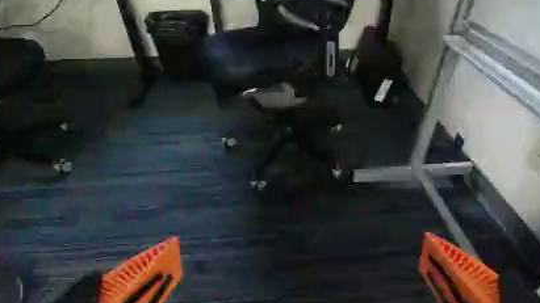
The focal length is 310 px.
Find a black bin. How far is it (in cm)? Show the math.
Position in the image: (178, 30)
Edges: (176, 11), (176, 78)
Apparent size = 78 - 11 = 67 px
Actual size ≈ 42.2 cm
Depth = focal length × actual size / apparent size = 310 × 42.2 / 67 = 195.3 cm
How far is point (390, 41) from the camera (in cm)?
223.8
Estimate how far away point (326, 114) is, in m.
1.84
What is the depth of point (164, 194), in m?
1.35
